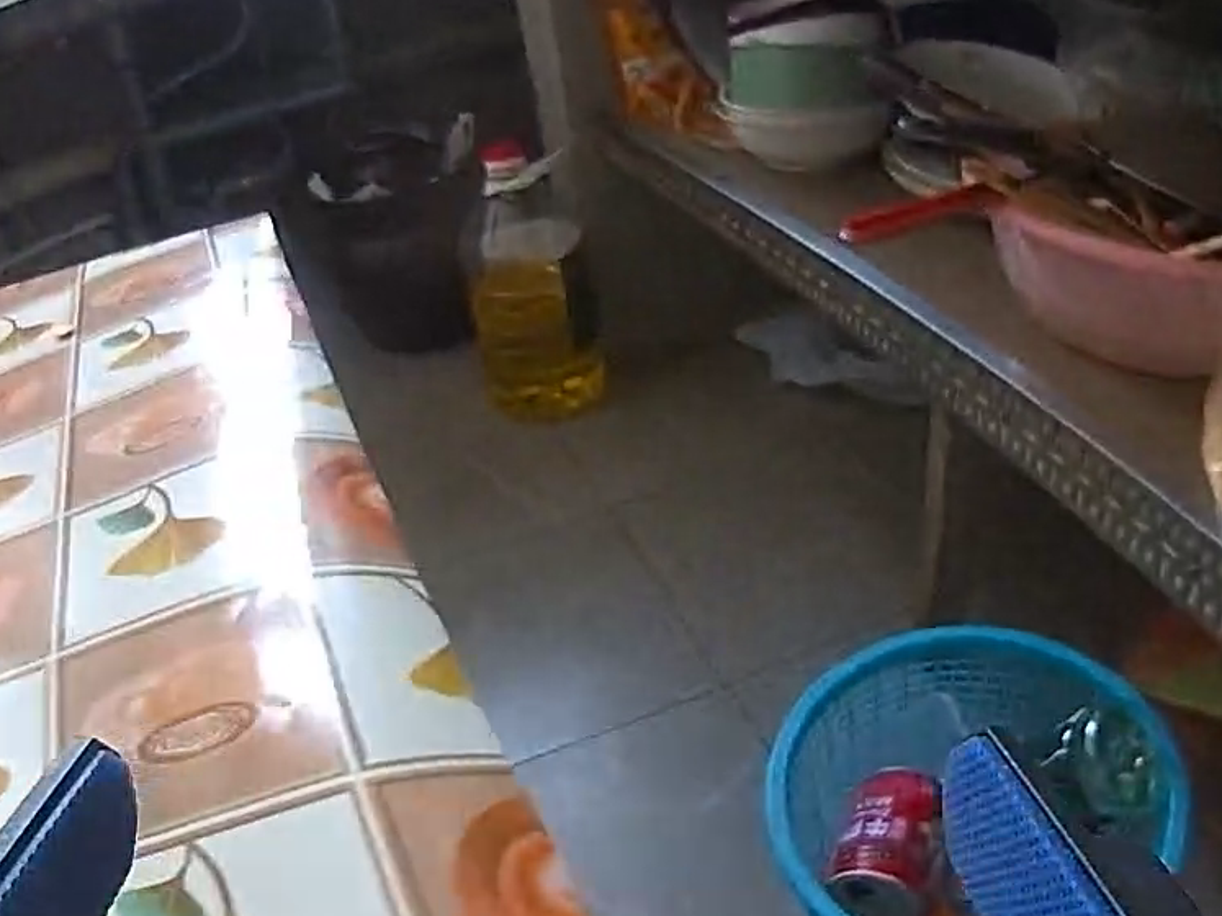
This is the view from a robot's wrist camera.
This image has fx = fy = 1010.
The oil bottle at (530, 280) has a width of 14 centimetres.
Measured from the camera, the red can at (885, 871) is 50 centimetres away.
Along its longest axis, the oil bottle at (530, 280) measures 35 centimetres.
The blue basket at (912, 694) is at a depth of 62 centimetres.
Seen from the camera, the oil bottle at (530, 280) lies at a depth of 120 centimetres.
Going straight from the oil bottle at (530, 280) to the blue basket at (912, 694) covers 74 centimetres.
